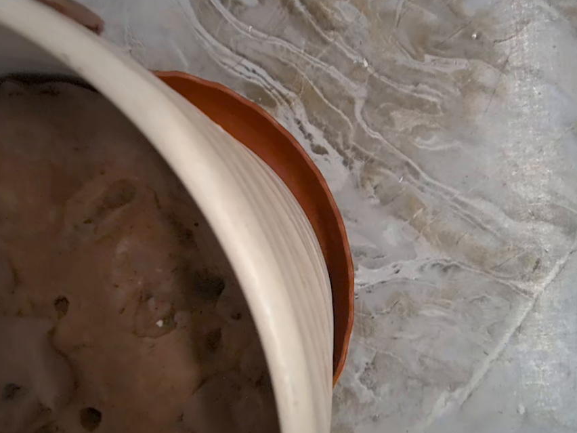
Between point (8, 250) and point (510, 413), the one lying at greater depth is point (510, 413).
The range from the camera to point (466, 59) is 24.6 cm.
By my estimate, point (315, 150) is 25.6 cm from the camera.
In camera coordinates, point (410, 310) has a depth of 25.0 cm.
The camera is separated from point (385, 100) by 25.1 cm.
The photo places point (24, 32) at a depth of 9.1 cm.
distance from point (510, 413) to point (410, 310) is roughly 7.8 cm
